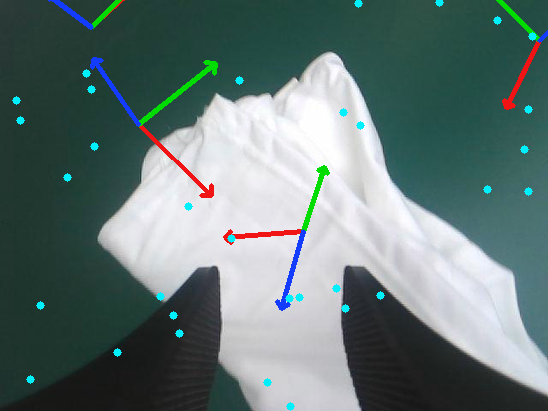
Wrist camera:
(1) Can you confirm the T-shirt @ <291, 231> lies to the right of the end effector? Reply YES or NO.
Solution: YES
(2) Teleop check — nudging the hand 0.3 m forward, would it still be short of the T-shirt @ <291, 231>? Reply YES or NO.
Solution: NO
